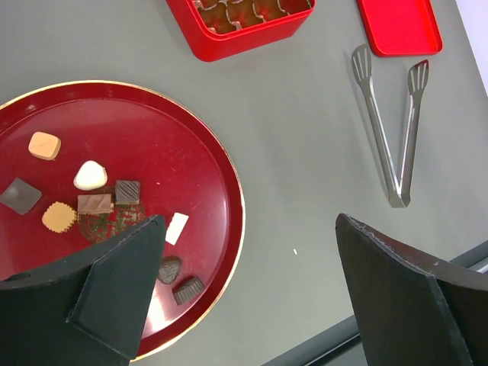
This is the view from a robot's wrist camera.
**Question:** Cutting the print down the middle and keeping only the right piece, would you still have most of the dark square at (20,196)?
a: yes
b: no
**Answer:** b

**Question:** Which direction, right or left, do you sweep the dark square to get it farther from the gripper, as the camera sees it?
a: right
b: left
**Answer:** b

